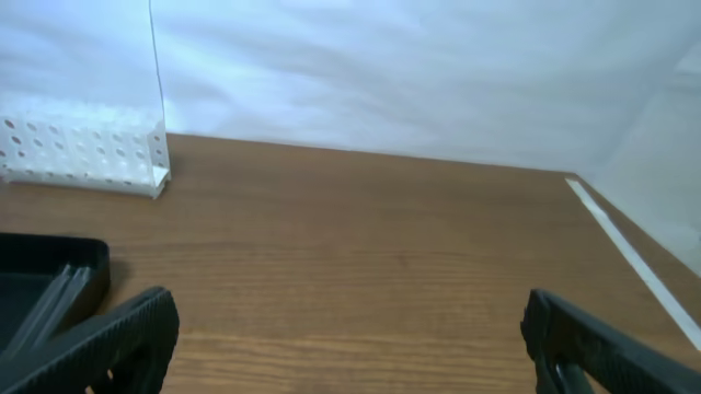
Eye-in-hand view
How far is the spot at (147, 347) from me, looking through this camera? 8.6 cm
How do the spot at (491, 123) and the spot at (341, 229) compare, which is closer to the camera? the spot at (341, 229)
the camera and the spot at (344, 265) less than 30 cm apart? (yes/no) no
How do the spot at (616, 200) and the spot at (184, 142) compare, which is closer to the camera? the spot at (184, 142)
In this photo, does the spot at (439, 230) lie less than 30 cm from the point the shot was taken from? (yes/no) no
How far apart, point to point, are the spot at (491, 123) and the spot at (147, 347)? 64.9 cm
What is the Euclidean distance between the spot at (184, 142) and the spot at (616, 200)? 80.7 cm
